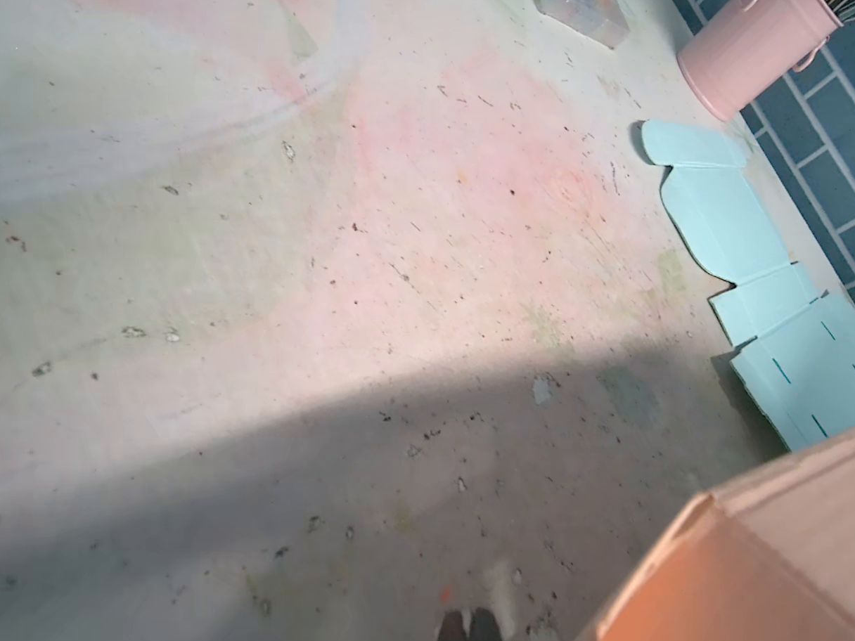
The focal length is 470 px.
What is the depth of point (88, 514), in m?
0.112
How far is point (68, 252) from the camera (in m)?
0.131
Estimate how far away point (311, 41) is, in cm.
21.5
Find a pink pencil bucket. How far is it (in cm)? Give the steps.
Location: (775, 22)
Edge pixels: (727, 2), (782, 74)
Apparent size = sqrt((782 - 727)^2 + (74 - 2)^2) = 91 px
True size: about 8.8 cm
Distance = focal length * true size / apparent size = 470 * 8.8 / 91 = 45.5 cm
